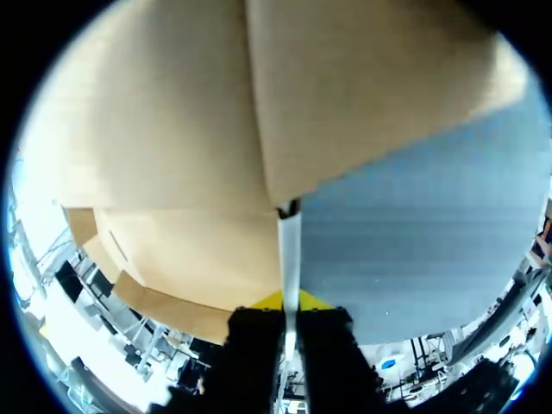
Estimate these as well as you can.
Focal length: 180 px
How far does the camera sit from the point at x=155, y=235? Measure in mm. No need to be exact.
It's about 113 mm away.
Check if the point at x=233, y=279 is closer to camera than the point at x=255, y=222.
No.
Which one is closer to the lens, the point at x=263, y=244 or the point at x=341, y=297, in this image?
That would be the point at x=263, y=244.
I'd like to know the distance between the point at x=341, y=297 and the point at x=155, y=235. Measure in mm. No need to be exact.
About 172 mm, straight-line.
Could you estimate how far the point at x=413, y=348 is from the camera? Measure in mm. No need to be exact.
Roughly 1209 mm.
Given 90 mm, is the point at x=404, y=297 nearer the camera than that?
No.
